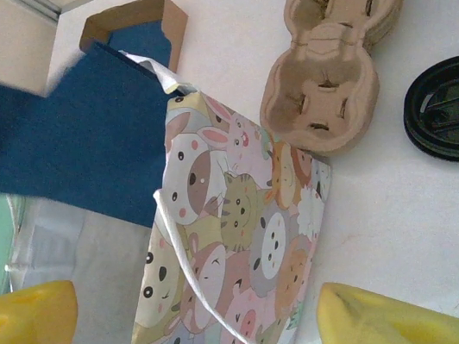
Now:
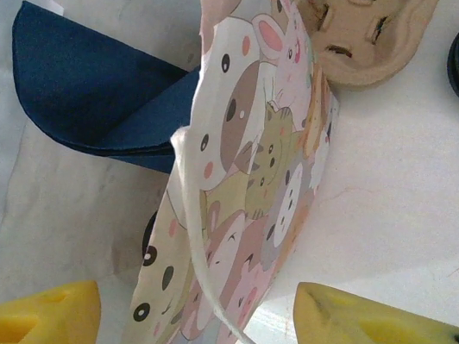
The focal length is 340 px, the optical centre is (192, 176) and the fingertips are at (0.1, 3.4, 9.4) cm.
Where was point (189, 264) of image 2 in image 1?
[179, 269]
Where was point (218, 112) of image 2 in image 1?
[182, 180]
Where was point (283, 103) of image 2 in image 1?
[240, 171]
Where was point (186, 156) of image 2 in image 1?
[163, 203]
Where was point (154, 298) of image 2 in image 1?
[154, 285]
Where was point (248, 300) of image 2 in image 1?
[247, 320]
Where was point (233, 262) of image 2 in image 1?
[222, 282]
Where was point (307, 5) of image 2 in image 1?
[284, 98]
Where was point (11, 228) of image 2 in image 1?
[78, 276]
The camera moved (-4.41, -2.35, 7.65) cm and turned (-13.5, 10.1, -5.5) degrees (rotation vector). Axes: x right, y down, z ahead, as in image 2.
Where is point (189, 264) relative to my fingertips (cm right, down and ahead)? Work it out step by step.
Match in image 1: (179, 269)
Lens distortion: small
Without the rotation = (179, 269) rotated by (13.5, -10.1, 5.5) degrees = (114, 183)
Disparity in y = 183 - 264 = -81 px
Pixels from centre = 183 - 176 = 7 px
Depth = (focal length * move down - pixels from centre * move ahead) / disparity = (340 * (-2.35) - 7 * 7.65) / (-81) = (-799 - 53.55) / (-81) = -852.55 / (-81) = 10.5 cm
Right of the camera = (x - centre x) * depth / focal length = (189 - 192) * 10.5 / 340 = -0.1 cm
Down from the camera = (y - centre y) * depth / focal length = (264 - 176) * 10.5 / 340 = 2.7 cm
Offset = (right, down, depth) - fingertips = (-0.1, 2.7, 10.5) - (0.1, 3.4, 9.4) = (-0.2, -0.7, 1.1) cm
Between the fingers? maybe
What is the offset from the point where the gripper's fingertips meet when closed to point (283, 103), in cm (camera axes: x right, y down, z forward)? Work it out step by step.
Match in image 1: (240, 171)
Lens distortion: small
Without the rotation = (240, 171) rotated by (13.5, -10.1, 5.5) degrees = (184, 91)
Disparity in x = 184 - 283 = -99 px
Pixels from centre = 184 - 192 = -8 px
Depth = (focal length * move right - pixels from centre * move ahead) / disparity = (340 * (-4.41) - (-8) * 7.65) / (-99) = (-1499.4 - (-61.2)) / (-99) = -1438.2 / (-99) = 14.5 cm
Right of the camera = (x - centre x) * depth / focal length = (283 - 192) * 14.5 / 340 = 3.9 cm
Down from the camera = (y - centre y) * depth / focal length = (103 - 176) * 14.5 / 340 = -3.1 cm
Offset = (right, down, depth) - fingertips = (3.9, -3.1, 14.5) - (0.1, 3.4, 9.4) = (3.8, -6.5, 5.1) cm
Between the fingers? no
